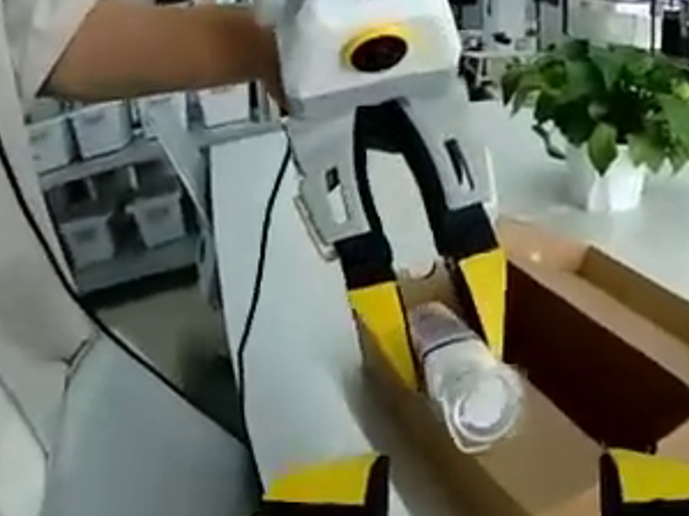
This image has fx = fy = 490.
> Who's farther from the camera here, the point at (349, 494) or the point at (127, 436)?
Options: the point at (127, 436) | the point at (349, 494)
the point at (127, 436)
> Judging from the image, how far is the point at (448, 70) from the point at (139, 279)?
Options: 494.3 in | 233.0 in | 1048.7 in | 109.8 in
109.8 in
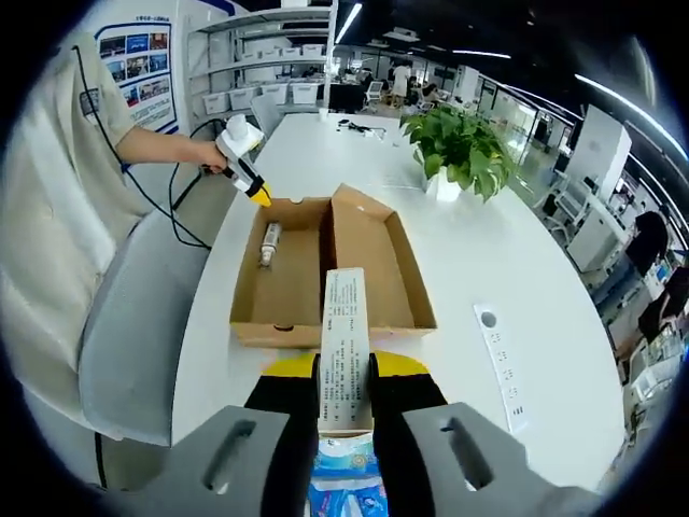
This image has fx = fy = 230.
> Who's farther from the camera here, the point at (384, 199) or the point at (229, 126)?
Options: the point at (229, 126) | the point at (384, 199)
the point at (384, 199)
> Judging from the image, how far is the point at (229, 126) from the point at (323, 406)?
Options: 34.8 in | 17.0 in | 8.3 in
17.0 in
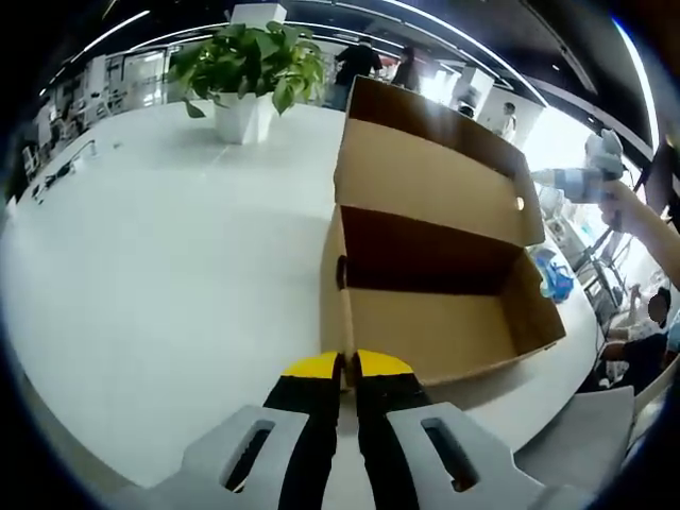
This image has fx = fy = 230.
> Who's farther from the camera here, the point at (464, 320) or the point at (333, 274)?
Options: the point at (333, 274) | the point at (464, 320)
the point at (464, 320)
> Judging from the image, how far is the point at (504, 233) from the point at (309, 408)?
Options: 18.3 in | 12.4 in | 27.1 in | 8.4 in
12.4 in
